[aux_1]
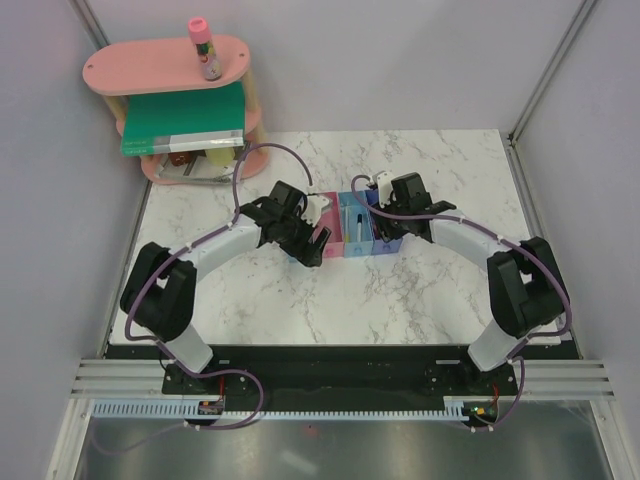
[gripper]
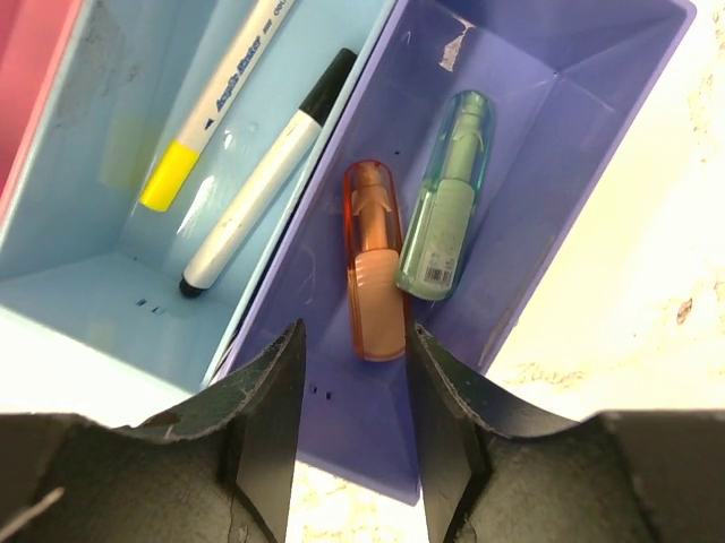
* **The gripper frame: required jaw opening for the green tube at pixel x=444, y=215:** 2.4 centimetres.
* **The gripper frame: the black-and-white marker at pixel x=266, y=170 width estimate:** 1.4 centimetres.
